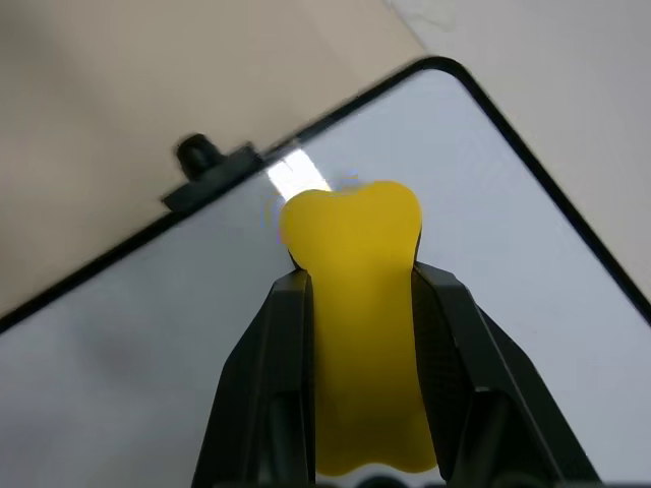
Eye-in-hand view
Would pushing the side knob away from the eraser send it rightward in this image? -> No.
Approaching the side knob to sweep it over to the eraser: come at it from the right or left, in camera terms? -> Left.
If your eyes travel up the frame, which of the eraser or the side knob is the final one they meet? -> The side knob.
